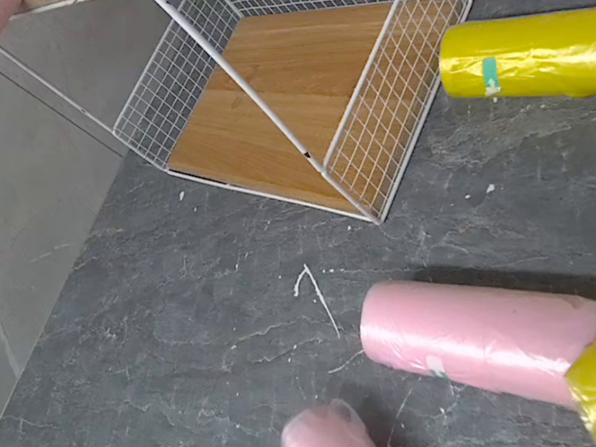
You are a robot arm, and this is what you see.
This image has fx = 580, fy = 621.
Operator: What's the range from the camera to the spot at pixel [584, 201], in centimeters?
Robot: 35.6 centimeters
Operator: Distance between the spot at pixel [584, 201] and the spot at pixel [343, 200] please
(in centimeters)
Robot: 17.2 centimeters
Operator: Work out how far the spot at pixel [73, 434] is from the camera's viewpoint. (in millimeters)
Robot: 551 millimeters
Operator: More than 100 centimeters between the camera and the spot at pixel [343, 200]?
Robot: No
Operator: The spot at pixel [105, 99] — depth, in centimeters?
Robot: 77.4 centimeters
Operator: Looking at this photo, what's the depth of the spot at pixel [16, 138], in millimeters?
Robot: 697 millimeters
